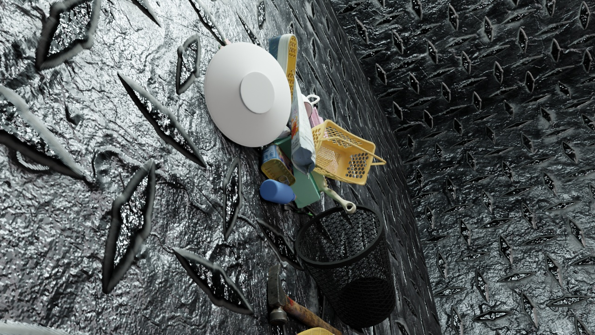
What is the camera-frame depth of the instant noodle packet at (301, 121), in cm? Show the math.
Opposite edges: (296, 80), (300, 171)
Actual size across the view ≈ 23.0 cm
Apparent size = sqrt((300 - 296)^2 + (171 - 80)^2) = 91 px
Focal length ≈ 430 px
Depth = focal length * actual size / apparent size = 430 * 23.0 / 91 = 108.7 cm
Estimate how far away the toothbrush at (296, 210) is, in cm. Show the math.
Opposite edges: (283, 206), (314, 214)
Actual size across the view ≈ 8.3 cm
Apparent size = sqrt((314 - 283)^2 + (214 - 206)^2) = 32 px
Depth = focal length * actual size / apparent size = 430 * 8.3 / 32 = 111.5 cm
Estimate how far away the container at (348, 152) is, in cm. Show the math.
Opposite edges: (313, 127), (384, 164)
Actual size across the view ≈ 21.3 cm
Apparent size = sqrt((384 - 313)^2 + (164 - 127)^2) = 80 px
Depth = focal length * actual size / apparent size = 430 * 21.3 / 80 = 114.5 cm
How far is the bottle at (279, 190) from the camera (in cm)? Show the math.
Opposite edges: (259, 187), (295, 197)
Actual size across the view ≈ 8.8 cm
Apparent size = sqrt((295 - 259)^2 + (197 - 187)^2) = 37 px
Depth = focal length * actual size / apparent size = 430 * 8.8 / 37 = 102.3 cm
